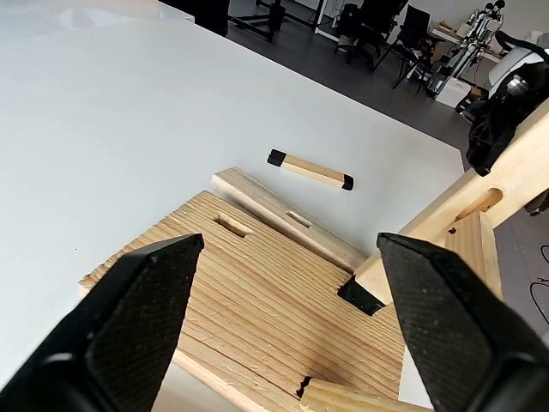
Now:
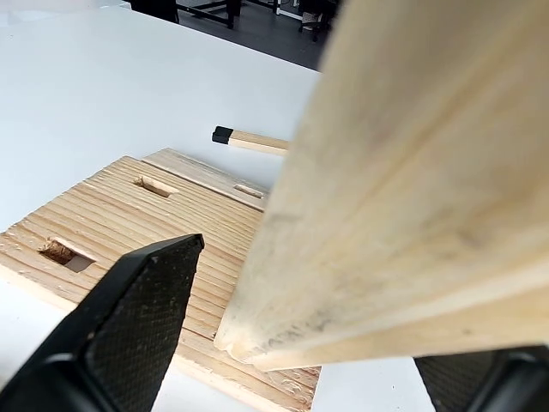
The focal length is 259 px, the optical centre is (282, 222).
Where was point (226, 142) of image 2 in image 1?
[279, 164]
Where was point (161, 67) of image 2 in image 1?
[223, 86]
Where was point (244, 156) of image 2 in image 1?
[294, 180]
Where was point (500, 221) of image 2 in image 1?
out of view
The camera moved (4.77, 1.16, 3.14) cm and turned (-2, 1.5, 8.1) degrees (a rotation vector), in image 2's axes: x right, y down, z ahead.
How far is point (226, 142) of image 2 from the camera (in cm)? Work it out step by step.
In image 1: (279, 164)
Lens distortion: small
Corrected for the turn = (279, 164) rotated by (2, -1.5, -8.1) degrees = (263, 156)
Shift in x = 263 - 226 = 37 px
Pixels from centre = 263 - 282 = -19 px
Depth = (focal length * move right - pixels from centre * move ahead) / shift = (259 * 4.77 - (-19) * 3.14) / 37 = (1235.43 - (-59.66)) / 37 = 1295.09 / 37 = 35.0 cm
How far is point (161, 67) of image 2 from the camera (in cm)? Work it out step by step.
In image 1: (223, 86)
Lens distortion: small
Corrected for the turn = (223, 86) rotated by (2, -1.5, -8.1) degrees = (195, 84)
Shift in x = 195 - 161 = 34 px
Pixels from centre = 195 - 282 = -87 px
Depth = (focal length * move right - pixels from centre * move ahead) / shift = (259 * 4.77 - (-87) * 3.14) / 34 = (1235.43 - (-273.18)) / 34 = 1508.61 / 34 = 44.4 cm
